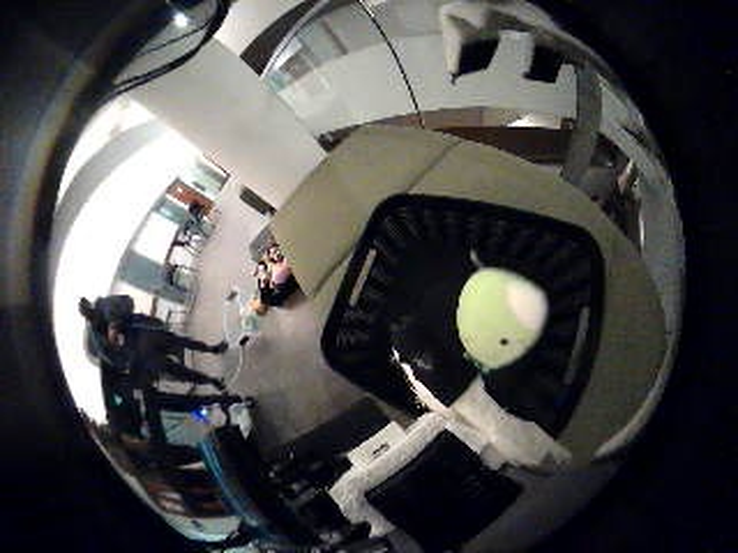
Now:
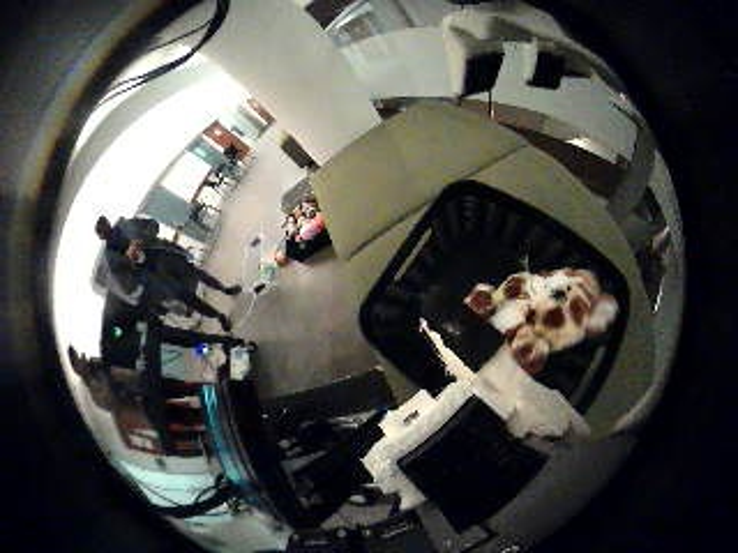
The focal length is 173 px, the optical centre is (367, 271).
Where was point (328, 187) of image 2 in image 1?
[286, 229]
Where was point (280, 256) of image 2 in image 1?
[258, 305]
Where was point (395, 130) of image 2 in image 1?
[337, 161]
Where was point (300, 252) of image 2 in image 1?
[275, 297]
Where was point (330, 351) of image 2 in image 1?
[327, 389]
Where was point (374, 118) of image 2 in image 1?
[321, 153]
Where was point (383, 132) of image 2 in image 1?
[327, 165]
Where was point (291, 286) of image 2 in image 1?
[275, 333]
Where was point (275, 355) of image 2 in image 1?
[275, 405]
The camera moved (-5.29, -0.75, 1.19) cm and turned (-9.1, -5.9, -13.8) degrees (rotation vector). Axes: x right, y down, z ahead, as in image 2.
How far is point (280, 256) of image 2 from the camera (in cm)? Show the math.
In image 1: (258, 305)
Lens distortion: too large to triangulate
Depth by eye ≈ 131.8 cm
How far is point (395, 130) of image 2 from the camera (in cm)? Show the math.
In image 1: (337, 161)
Lens distortion: too large to triangulate
Depth by eye ≈ 61.4 cm
